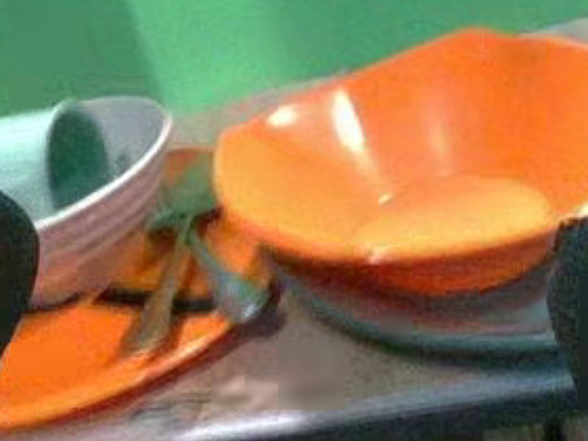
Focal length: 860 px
Point [444, 118] has a depth from the camera of 41.3 cm.
In this image, the depth of point [164, 203] is roughly 44.9 cm.
Point [116, 329] appears at a camera distance of 38.1 cm.
Point [273, 130] is farther from the camera than point [482, 362] by 9.2 cm.
